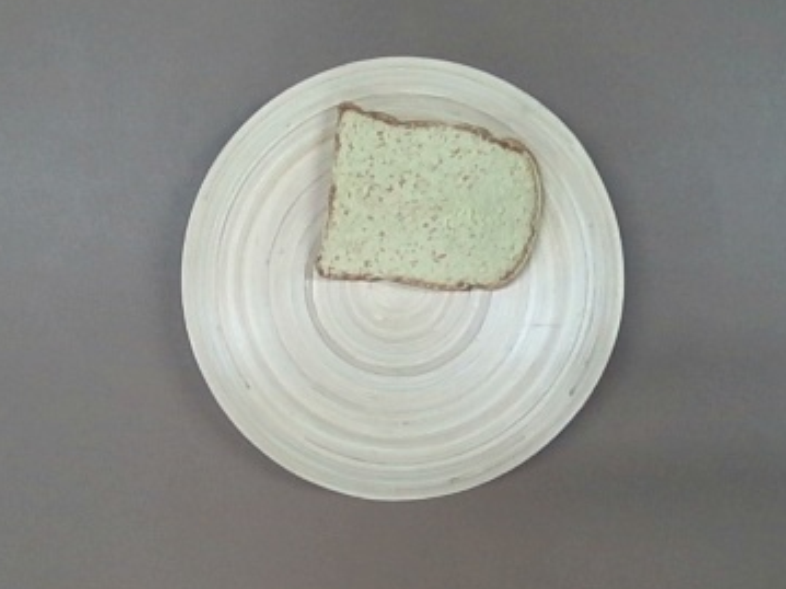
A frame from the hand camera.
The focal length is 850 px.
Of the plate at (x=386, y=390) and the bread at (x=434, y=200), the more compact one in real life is the bread.
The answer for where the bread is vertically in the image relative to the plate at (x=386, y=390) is up.
